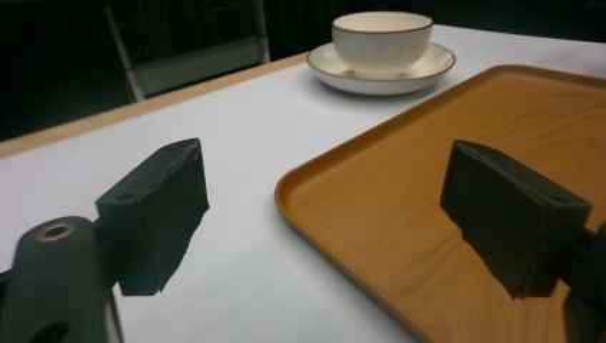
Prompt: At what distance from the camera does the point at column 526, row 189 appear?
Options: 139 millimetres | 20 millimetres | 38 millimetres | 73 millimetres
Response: 73 millimetres

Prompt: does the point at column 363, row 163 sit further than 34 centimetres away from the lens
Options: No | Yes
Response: No

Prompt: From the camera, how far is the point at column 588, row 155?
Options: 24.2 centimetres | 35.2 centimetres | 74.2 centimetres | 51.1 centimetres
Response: 24.2 centimetres

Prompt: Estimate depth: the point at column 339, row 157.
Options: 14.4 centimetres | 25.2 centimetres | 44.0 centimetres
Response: 25.2 centimetres

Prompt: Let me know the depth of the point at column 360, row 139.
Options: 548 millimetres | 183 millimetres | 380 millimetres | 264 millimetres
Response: 264 millimetres

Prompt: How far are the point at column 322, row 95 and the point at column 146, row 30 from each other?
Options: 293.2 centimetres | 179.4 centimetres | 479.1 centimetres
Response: 179.4 centimetres

